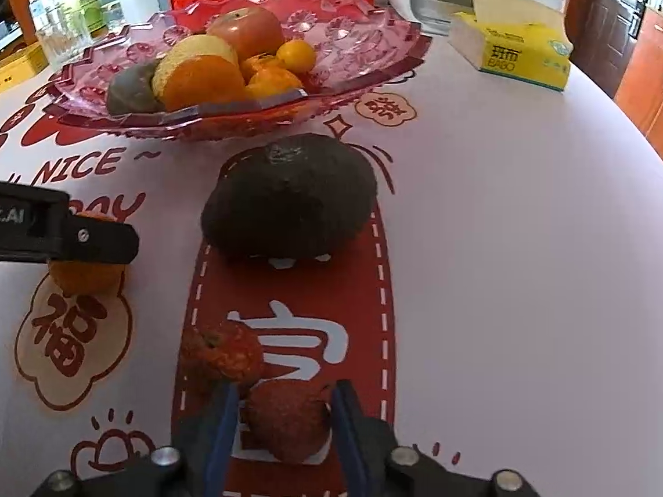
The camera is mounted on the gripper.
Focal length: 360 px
- Can I get the width of the dark avocado at (290, 199), in millimetres? Format: JSON
- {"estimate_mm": 73}
- what depth is the yellow tissue box at (511, 49) at
(Unit: millimetres) Format: JSON
- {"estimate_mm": 253}
- Guess how far the red lychee at (290, 420) is from the lens. (Unit: millimetres) Format: JSON
- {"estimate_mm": 113}
- Estimate how far from the lens the dark avocado at (290, 199) is. (Unit: millimetres) Format: JSON
- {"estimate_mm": 135}
